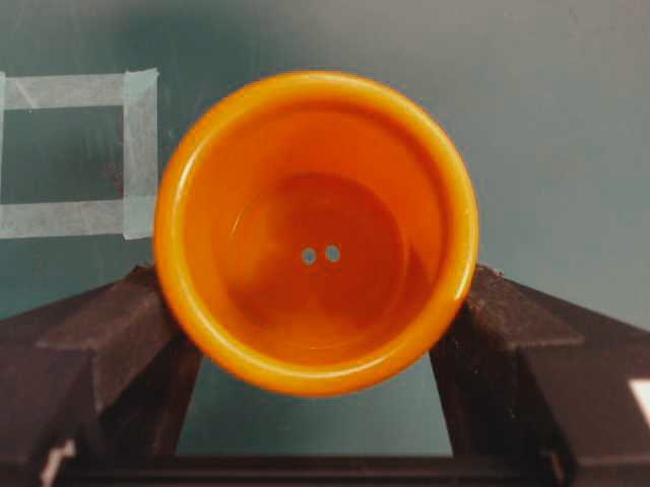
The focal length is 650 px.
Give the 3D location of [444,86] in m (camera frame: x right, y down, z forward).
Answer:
(0.047, -0.055, 0.233)

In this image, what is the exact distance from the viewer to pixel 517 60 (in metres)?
0.24

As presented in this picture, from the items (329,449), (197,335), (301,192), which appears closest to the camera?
(197,335)

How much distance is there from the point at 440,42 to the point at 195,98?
0.09 meters

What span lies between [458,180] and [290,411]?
124mm

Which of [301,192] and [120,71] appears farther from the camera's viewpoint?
[120,71]

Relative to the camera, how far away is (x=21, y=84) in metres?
0.23

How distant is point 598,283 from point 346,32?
0.13 meters

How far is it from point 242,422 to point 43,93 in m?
0.13

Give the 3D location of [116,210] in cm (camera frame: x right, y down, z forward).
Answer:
(-6.8, -1.0, 22.1)

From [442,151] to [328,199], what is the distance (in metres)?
0.04

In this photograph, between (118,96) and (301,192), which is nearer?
(301,192)

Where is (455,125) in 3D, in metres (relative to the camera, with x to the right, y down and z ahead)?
(0.051, -0.041, 0.231)

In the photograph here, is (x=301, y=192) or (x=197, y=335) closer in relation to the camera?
(x=197, y=335)

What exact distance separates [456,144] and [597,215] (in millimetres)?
56

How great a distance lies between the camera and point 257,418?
215 millimetres

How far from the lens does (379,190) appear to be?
5.82 inches

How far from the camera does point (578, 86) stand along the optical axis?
0.24 m

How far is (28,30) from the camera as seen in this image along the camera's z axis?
0.23m

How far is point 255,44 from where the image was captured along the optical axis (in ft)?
0.76

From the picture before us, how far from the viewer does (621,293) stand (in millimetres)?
224

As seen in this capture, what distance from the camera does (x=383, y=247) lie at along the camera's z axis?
154 millimetres

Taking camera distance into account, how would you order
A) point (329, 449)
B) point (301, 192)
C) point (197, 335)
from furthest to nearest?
point (329, 449) → point (301, 192) → point (197, 335)
